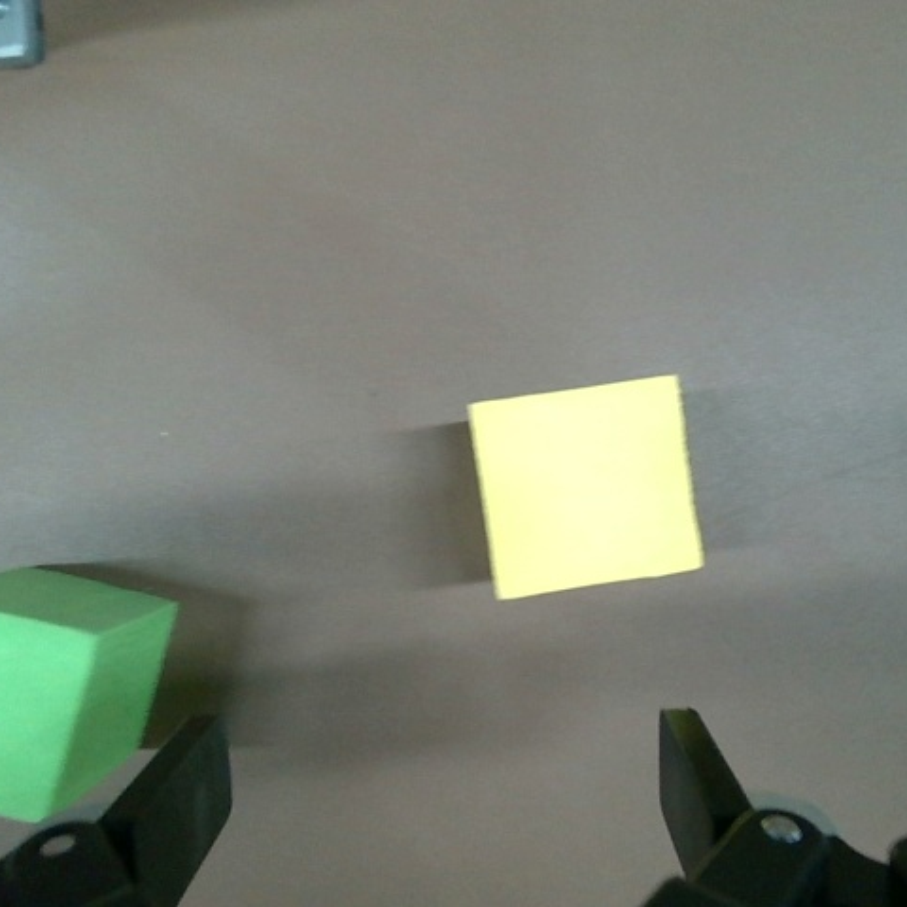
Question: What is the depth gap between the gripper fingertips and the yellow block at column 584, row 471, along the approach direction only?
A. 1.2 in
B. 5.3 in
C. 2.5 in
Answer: C.

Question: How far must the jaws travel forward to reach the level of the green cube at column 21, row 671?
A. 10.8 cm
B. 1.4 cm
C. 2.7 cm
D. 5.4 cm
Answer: D.

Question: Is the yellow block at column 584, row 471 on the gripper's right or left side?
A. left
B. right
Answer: B.

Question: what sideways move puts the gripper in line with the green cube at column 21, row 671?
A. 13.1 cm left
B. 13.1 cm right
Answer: A.

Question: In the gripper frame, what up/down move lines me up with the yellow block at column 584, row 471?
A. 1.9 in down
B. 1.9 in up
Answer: B.

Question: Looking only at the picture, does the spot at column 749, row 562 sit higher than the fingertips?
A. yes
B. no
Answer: A.

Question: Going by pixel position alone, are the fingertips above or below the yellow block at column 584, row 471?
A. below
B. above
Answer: A.

